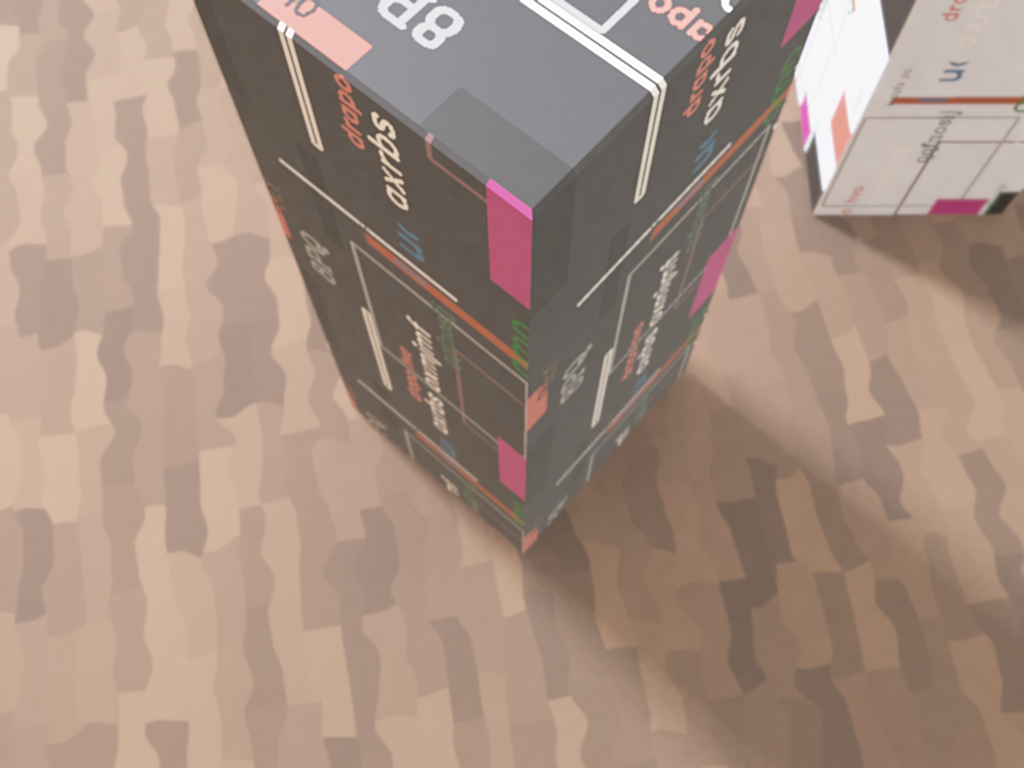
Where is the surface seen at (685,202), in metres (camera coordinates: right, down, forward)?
(0.032, -0.033, 0.199)

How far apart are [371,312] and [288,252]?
0.130m

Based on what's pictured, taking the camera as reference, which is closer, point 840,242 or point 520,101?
point 520,101

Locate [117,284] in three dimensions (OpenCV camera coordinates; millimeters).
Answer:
(-126, -32, 347)

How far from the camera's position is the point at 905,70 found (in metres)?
0.287

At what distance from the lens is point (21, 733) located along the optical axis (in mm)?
296

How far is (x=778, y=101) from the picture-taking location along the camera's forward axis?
0.206 meters

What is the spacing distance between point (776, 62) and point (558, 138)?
0.062 metres

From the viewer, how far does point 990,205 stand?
0.350 meters

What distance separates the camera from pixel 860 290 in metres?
0.346

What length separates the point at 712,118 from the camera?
177mm

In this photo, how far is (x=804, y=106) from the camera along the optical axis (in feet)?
1.196

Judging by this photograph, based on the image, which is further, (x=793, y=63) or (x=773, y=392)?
(x=773, y=392)

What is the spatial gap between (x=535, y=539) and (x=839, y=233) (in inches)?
5.58

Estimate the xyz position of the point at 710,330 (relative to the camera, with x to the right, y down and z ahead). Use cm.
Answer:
(6.2, -1.7, 34.1)

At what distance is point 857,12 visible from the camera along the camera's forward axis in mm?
308

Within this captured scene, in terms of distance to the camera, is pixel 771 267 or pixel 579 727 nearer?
pixel 579 727

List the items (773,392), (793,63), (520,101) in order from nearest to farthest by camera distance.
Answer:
(520,101)
(793,63)
(773,392)

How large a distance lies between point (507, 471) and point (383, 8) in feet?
0.410

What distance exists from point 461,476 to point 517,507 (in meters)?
0.026

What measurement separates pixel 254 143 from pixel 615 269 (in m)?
0.070

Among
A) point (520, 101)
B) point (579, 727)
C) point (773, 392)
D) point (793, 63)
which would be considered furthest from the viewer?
point (773, 392)

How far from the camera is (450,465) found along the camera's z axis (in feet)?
0.962
